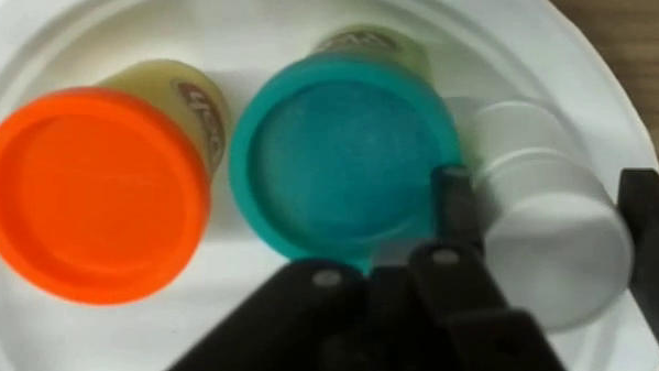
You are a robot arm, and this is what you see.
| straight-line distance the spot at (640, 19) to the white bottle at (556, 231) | 8.3 cm |
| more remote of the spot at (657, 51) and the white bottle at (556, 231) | the spot at (657, 51) |
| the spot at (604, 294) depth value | 15.9 cm |
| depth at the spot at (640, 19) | 20.6 cm |
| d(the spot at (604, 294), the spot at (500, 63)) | 7.1 cm |
